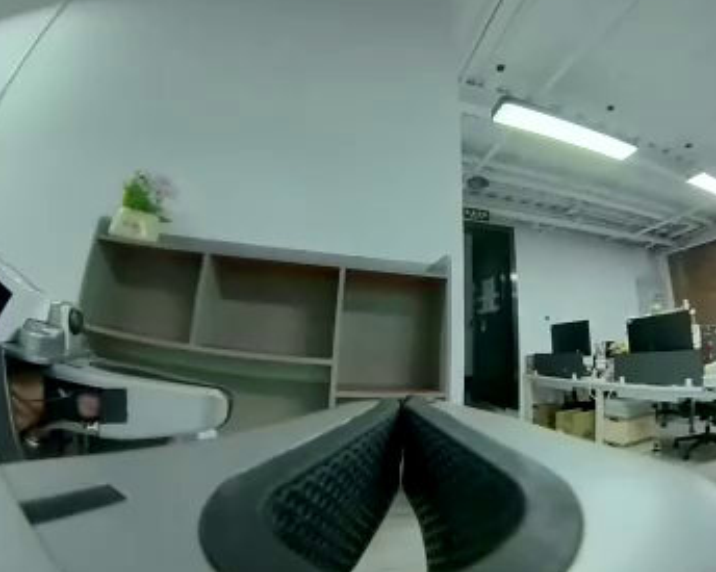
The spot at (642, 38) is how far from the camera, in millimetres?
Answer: About 1103 mm.
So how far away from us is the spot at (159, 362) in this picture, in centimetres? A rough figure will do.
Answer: Somewhere near 76 cm.
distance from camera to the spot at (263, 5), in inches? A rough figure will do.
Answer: Its depth is about 39 in.
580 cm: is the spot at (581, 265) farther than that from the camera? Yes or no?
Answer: No
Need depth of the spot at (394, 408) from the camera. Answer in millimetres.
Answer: It's roughly 107 mm from the lens.
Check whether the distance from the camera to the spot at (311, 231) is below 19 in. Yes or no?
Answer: No
